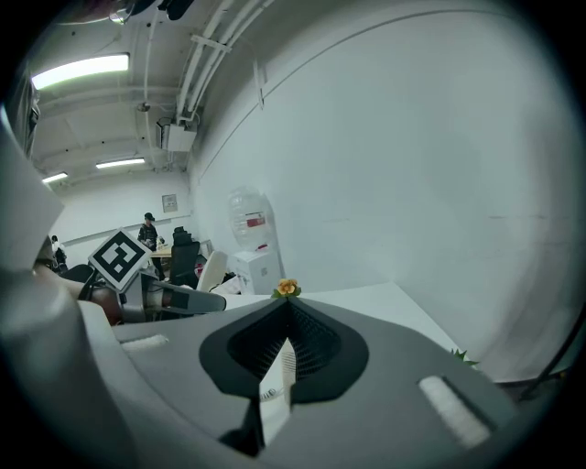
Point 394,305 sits 15.9 in from the camera.
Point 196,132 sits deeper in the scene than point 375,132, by 60.0 in.
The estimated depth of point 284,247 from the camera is 41.9 in.
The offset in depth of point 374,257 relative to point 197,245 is -44.1 in.
